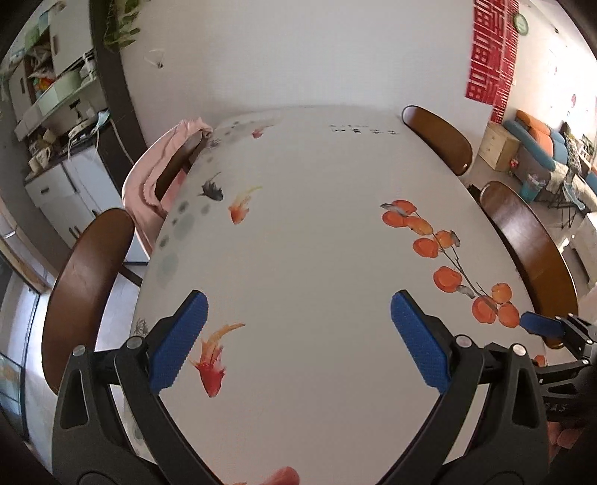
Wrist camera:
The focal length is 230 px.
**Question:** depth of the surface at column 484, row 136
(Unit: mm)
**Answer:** 1556

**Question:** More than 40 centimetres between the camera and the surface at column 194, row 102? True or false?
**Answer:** true

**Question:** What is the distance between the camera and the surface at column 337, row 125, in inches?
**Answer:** 30.2

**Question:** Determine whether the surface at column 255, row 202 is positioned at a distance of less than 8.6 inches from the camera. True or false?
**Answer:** false

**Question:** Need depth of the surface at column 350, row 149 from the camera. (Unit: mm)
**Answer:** 641

